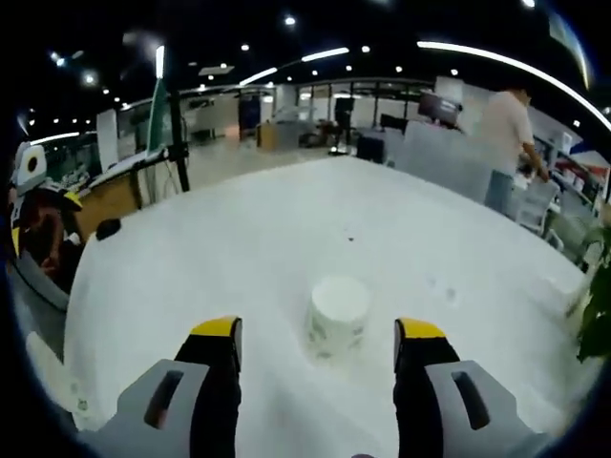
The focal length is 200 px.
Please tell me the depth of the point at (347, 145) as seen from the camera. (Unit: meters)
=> 4.73 meters
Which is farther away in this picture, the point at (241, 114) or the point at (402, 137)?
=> the point at (241, 114)
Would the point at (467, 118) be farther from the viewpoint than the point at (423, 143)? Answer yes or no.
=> yes
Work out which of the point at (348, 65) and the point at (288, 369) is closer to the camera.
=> the point at (288, 369)
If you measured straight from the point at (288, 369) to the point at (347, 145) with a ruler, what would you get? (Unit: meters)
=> 5.19 meters
